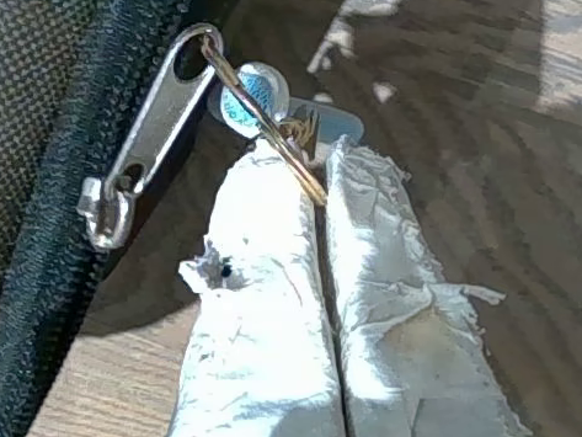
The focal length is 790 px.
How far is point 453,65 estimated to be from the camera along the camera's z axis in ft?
0.93

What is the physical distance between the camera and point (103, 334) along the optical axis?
0.31m

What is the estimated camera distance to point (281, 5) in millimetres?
276

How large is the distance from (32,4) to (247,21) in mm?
184

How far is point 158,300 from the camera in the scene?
30.5 cm

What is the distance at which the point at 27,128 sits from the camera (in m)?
0.11

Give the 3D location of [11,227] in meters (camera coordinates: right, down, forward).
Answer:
(-0.041, 0.001, 0.114)

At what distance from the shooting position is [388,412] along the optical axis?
0.267ft

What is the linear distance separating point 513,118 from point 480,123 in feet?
0.04

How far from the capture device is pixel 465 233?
0.985 ft

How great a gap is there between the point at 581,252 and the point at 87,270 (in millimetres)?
228

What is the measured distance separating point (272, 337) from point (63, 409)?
0.26 m

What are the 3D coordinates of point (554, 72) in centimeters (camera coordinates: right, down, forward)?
(9.3, -5.2, 28.6)

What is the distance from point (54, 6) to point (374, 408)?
0.211 feet

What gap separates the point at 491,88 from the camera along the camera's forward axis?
28.6 centimetres

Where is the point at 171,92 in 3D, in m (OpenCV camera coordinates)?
(-0.018, -0.019, 0.119)

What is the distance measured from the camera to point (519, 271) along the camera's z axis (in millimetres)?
306
